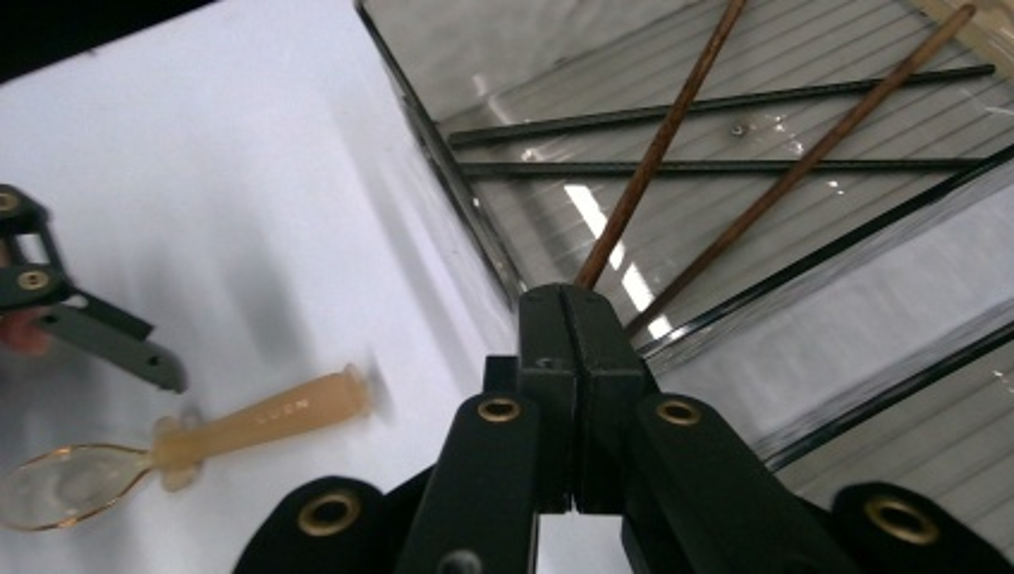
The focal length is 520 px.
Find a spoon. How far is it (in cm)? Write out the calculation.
Location: (72, 481)
Opposite edges: (171, 420), (191, 479)
Apparent size = √((191 - 171)² + (479 - 420)²) = 62 px
Physical size ≈ 2.3 cm
Depth = focal length · physical size / apparent size = 520 · 2.3 / 62 = 19.3 cm
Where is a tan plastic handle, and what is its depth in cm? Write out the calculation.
Location: (328, 400)
Opposite edges: (153, 463), (364, 386)
Apparent size = √((364 - 153)² + (463 - 386)²) = 225 px
Physical size ≈ 8.2 cm
Depth = focal length · physical size / apparent size = 520 · 8.2 / 225 = 19.0 cm
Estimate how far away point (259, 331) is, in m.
0.216
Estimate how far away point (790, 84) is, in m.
0.236
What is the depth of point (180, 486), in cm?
19.3
